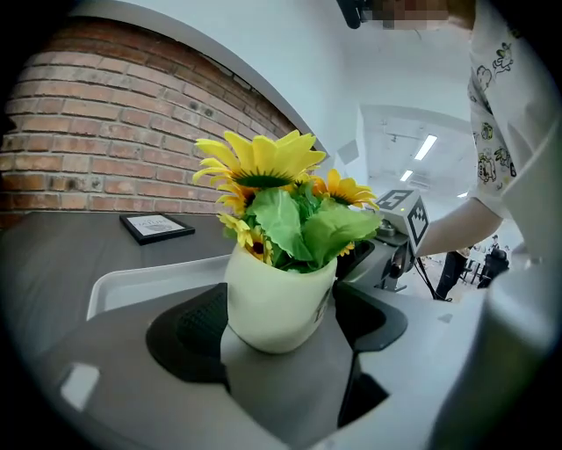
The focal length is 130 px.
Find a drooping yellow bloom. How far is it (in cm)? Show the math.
Location: (239, 225)
Edge pixels: (227, 214), (252, 245)
Size in the image = sqrt((252 - 227)^2 + (245 - 214)^2) = 40 px
Physical size: about 2.6 cm
Depth = focal length * physical size / size in the image = 130 * 2.6 / 40 = 8.4 cm
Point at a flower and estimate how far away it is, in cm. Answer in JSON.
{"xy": [266, 163], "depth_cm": 7.0}
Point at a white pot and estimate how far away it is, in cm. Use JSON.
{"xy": [276, 308], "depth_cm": 7.3}
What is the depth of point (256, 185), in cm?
8.3
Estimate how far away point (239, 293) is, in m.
0.08
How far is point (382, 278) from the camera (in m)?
0.13
